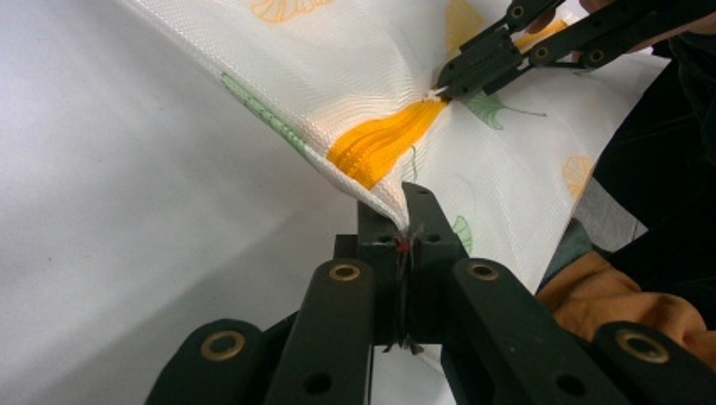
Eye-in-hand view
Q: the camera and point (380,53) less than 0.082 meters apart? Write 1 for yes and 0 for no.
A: 0
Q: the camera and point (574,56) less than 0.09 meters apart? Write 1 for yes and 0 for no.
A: 0
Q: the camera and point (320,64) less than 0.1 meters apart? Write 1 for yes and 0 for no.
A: 0
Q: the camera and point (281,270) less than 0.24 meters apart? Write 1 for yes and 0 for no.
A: 1
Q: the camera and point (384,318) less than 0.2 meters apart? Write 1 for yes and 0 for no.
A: 1
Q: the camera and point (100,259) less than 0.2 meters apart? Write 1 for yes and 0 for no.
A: 1
